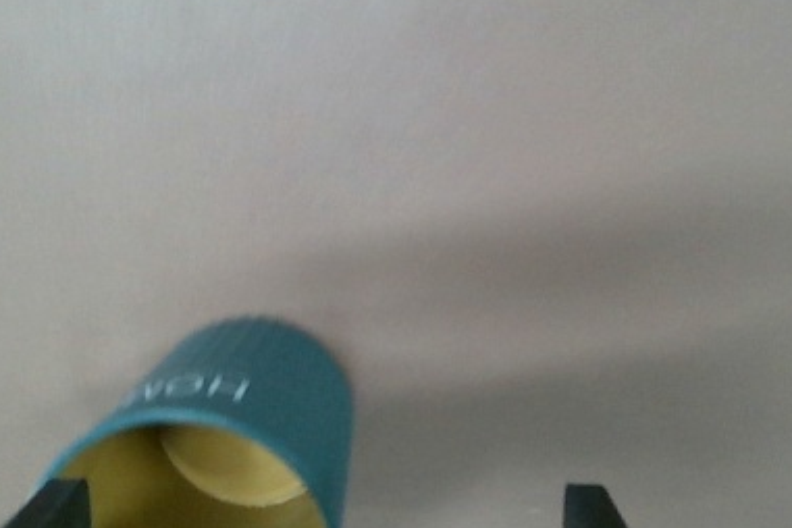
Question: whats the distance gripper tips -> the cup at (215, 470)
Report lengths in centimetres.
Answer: 14 centimetres

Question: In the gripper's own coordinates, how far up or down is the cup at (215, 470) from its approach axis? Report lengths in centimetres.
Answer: down by 5 centimetres

